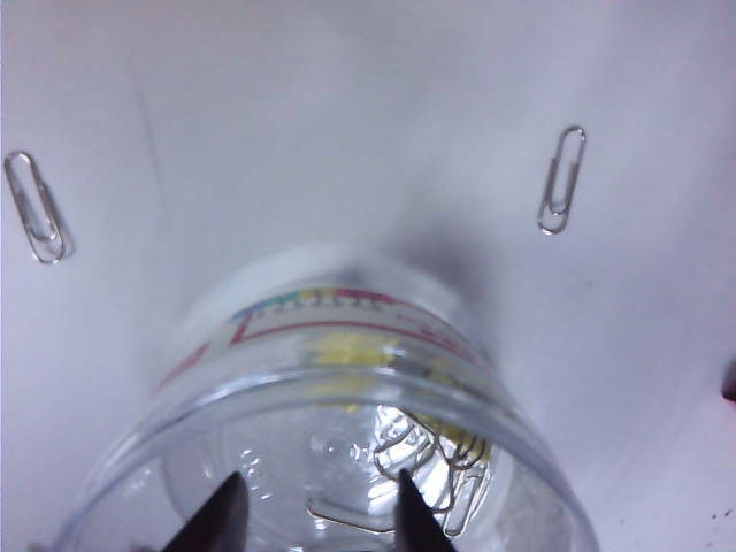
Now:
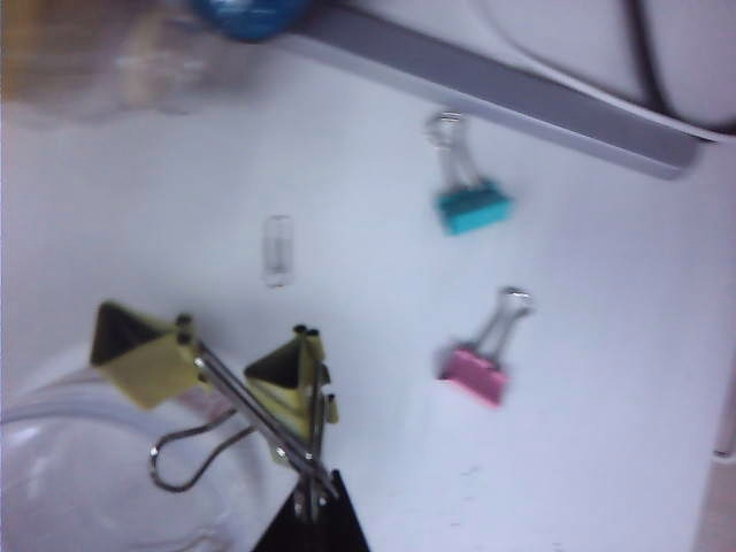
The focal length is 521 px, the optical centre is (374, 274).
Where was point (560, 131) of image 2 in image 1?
out of view
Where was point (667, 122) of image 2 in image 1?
out of view
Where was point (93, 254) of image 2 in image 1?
[296, 132]
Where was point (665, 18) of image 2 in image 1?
out of view
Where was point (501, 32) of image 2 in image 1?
out of view
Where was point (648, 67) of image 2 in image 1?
out of view
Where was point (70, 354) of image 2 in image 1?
[242, 269]
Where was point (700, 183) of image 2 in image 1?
out of view
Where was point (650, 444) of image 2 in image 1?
out of view
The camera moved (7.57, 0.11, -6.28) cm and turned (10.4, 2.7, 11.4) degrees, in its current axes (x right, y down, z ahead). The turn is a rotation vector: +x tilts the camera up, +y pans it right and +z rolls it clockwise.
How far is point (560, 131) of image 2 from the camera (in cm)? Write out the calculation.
Same point in image 1: out of view, so can't triangulate
Depth by eye ≈ 22.4 cm
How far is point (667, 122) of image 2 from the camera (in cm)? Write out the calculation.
Same point in image 1: out of view, so can't triangulate
Depth by eye ≈ 22.9 cm
